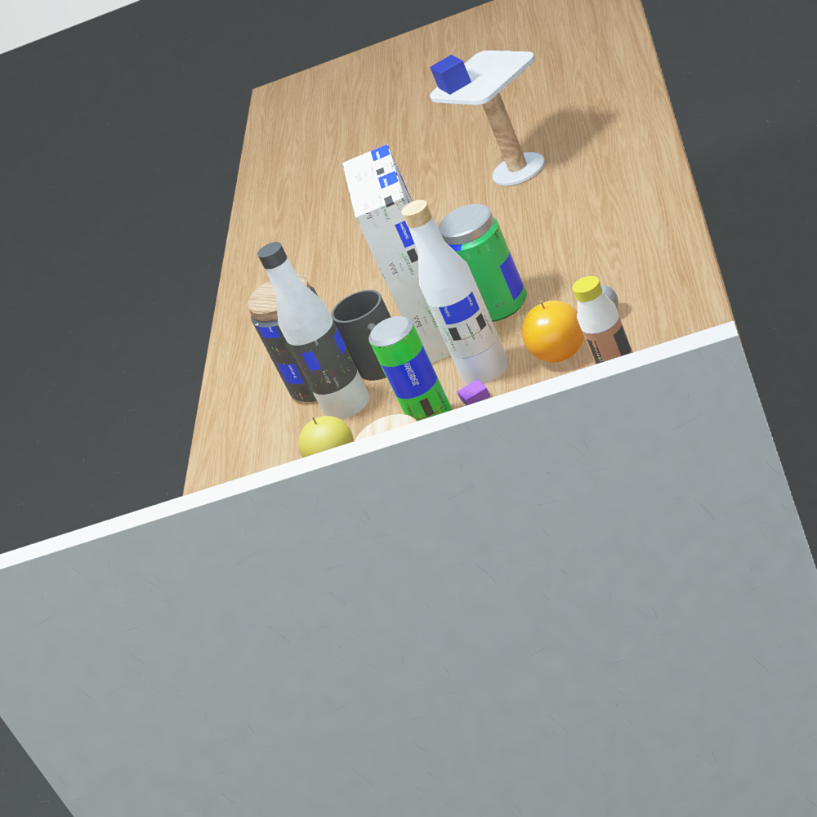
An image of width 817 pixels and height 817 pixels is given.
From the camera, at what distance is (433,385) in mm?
1962

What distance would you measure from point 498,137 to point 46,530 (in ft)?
5.725

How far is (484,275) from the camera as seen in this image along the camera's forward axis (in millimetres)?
2079

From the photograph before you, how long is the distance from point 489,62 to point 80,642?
117.4cm

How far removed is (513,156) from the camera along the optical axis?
238.3cm

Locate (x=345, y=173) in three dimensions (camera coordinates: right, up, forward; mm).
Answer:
(-75, 283, 2085)

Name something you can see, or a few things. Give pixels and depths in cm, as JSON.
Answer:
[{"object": "can", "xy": [408, 368], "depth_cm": 193.6}]

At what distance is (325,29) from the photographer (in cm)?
544.8

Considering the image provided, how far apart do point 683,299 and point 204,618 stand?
802mm

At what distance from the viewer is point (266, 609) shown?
1443 mm

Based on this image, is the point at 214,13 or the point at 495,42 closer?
the point at 495,42

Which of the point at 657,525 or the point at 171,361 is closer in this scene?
the point at 657,525

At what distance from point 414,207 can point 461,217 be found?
0.166m

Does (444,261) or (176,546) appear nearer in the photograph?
(176,546)

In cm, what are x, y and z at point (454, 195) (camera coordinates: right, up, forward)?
(6.5, 29.8, 242.7)

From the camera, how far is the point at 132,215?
4873 mm

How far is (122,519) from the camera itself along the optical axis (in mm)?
1407

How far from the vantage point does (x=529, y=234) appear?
226.1 cm
